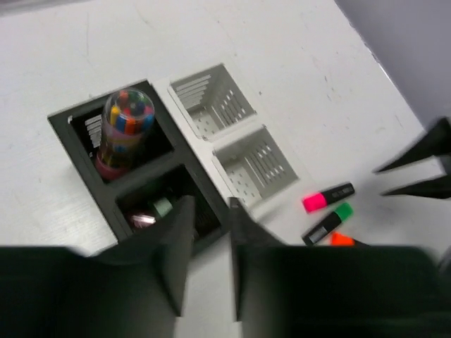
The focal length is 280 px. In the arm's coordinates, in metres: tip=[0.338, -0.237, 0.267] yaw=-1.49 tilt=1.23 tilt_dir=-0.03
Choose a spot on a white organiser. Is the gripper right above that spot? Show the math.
White organiser: pixel (212, 144)
Going straight down, the gripper lands at: (160, 240)
Offset right in the picture ≈ 0.036 m
Offset up in the picture ≈ 0.092 m
Picture right, in the arm's axes = (cos(yaw), sin(yaw)) = (cos(-1.49), sin(-1.49)) = (0.081, -0.997)
Picture up, in the arm's axes = (-sin(yaw), cos(yaw)) = (0.997, 0.081)
Move = offset right · picture right + offset up · picture up = 0.036 · (0.081, -0.997) + 0.092 · (0.997, 0.081) = (0.095, -0.028) m
Goal = tip + move = (0.338, -0.237) + (0.095, -0.028) = (0.433, -0.265) m
Distance to move = √(0.095² + (-0.028)²) = 0.099 m
Lined up (within 0.02 m)? 0.099 ≥ 0.02, so no
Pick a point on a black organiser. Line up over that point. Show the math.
Black organiser: pixel (74, 151)
Going straight down, the gripper lands at: (160, 240)
Offset right in the picture ≈ -0.098 m
Offset up in the picture ≈ 0.068 m
Picture right, in the arm's axes = (cos(yaw), sin(yaw)) = (cos(-1.49), sin(-1.49)) = (0.081, -0.997)
Picture up, in the arm's axes = (-sin(yaw), cos(yaw)) = (0.997, 0.081)
Move = offset right · picture right + offset up · picture up = -0.098 · (0.081, -0.997) + 0.068 · (0.997, 0.081) = (0.060, 0.103) m
Goal = tip + move = (0.338, -0.237) + (0.060, 0.103) = (0.398, -0.134) m
Distance to move = √(0.060² + 0.103²) = 0.119 m
Lined up before the move (within 0.02 m)? 0.119 ≥ 0.02, so no
